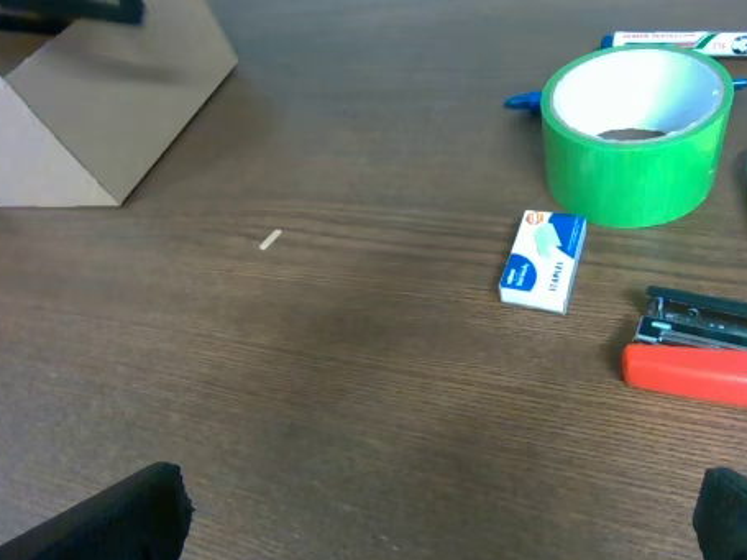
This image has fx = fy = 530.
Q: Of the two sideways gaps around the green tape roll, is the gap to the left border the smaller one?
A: no
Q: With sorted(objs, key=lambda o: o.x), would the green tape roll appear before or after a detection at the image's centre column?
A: after
